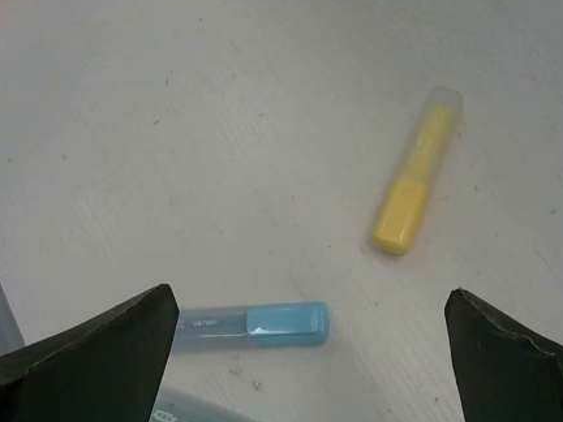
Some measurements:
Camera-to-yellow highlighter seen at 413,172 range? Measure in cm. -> 30.4 centimeters.
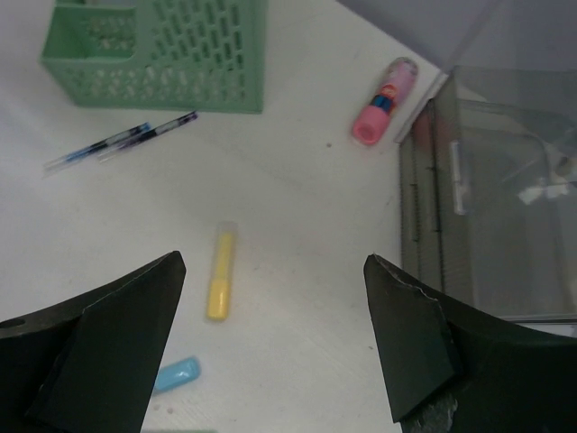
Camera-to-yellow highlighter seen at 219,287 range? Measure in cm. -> 40.9 centimeters.
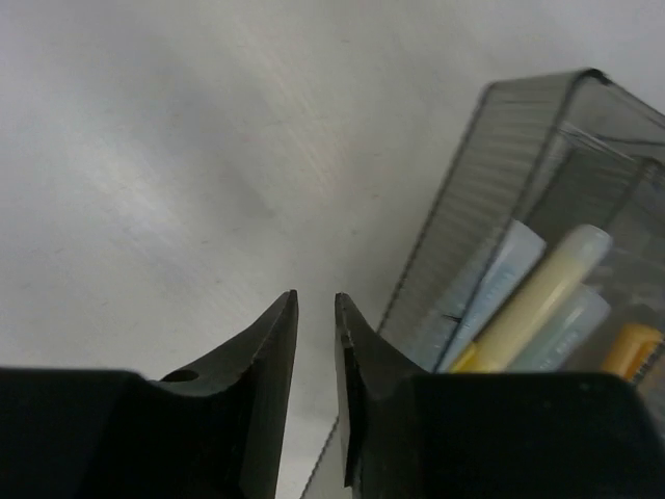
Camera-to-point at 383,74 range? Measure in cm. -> 20.4 centimeters.
